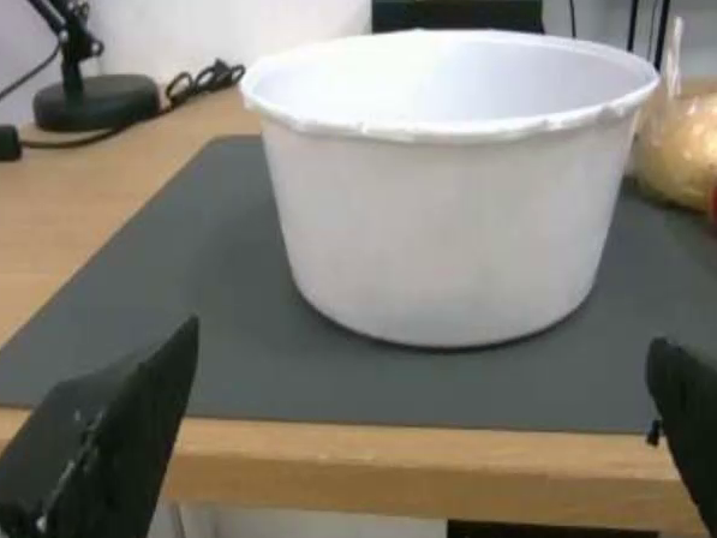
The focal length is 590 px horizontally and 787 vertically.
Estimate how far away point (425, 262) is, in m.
0.29
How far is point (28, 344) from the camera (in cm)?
33.8
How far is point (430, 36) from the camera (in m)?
0.44
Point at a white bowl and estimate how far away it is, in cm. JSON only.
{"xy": [446, 165], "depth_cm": 25.9}
